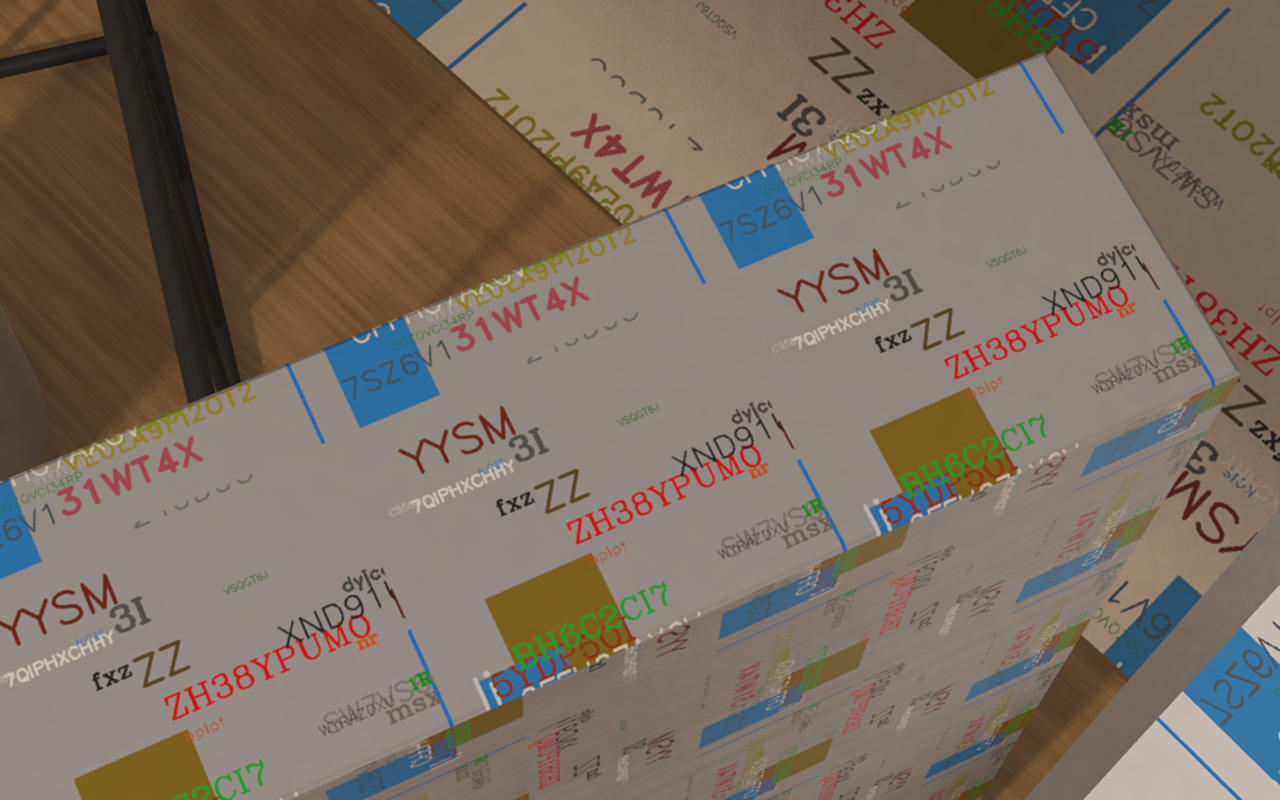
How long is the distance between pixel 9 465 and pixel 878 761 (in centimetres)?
24.8

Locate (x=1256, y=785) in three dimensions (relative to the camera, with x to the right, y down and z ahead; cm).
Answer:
(11.7, 7.3, 47.8)

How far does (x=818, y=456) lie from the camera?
34.2cm

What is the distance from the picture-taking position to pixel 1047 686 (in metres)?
0.49

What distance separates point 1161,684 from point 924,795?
0.232ft

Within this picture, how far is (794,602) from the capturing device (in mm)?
349

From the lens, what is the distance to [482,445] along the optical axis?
34.1 centimetres

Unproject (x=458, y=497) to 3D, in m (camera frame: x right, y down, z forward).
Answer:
(-0.024, 0.013, 0.338)

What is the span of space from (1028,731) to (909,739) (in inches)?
6.15

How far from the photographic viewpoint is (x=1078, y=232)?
35.6 centimetres

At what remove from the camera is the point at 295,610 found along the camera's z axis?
1.088 ft

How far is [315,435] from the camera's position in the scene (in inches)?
13.44

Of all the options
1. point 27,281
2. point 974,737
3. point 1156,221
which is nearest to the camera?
point 974,737

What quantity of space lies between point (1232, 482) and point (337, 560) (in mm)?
1220

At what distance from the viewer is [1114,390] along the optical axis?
0.35 metres

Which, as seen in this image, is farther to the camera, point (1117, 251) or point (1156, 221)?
point (1156, 221)

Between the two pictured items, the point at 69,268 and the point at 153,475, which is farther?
the point at 69,268

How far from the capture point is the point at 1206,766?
48.5cm

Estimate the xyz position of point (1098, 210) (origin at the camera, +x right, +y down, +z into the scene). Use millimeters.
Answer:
(65, -27, 358)

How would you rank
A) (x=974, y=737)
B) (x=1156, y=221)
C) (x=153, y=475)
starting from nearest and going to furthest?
(x=153, y=475)
(x=974, y=737)
(x=1156, y=221)

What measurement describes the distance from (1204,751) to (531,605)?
0.20 meters

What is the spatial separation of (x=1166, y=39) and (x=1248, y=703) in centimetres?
119.4

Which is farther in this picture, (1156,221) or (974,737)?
(1156,221)
